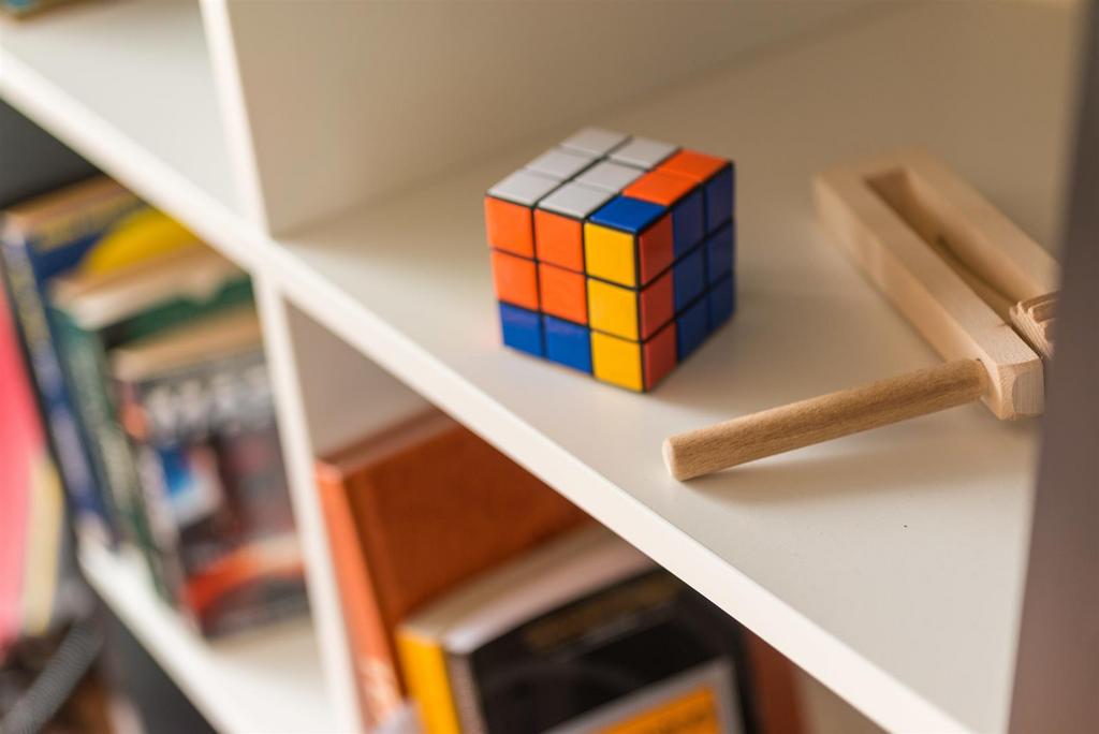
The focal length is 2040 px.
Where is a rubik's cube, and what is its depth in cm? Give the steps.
Position in the image: (614, 255)
Edge pixels: (500, 299), (733, 209)
Apparent size = √((733 − 500)² + (299 − 209)²) = 250 px
Actual size ≈ 8.2 cm
Depth = focal length × actual size / apparent size = 2040 × 8.2 / 250 = 66.9 cm
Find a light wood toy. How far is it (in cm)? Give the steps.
Position in the image: (937, 299)
Edge pixels: (677, 476), (1010, 223)
Apparent size = √((1010 − 677)² + (476 − 223)²) = 418 px
Actual size ≈ 13.5 cm
Depth = focal length × actual size / apparent size = 2040 × 13.5 / 418 = 65.9 cm
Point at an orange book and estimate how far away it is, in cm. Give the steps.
Position in the image: (422, 532)
Edge pixels: (358, 694), (484, 442)
Apparent size = √((484 − 358)² + (694 − 442)²) = 282 px
Actual size ≈ 11.4 cm
Depth = focal length × actual size / apparent size = 2040 × 11.4 / 282 = 82.5 cm
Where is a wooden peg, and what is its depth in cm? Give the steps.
Position in the image: (824, 419)
Edge pixels: (664, 460), (987, 375)
Apparent size = √((987 − 664)² + (460 − 375)²) = 334 px
Actual size ≈ 10.2 cm
Depth = focal length × actual size / apparent size = 2040 × 10.2 / 334 = 62.3 cm
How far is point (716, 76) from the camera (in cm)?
83.9
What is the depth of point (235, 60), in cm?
72.1
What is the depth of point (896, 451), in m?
0.632
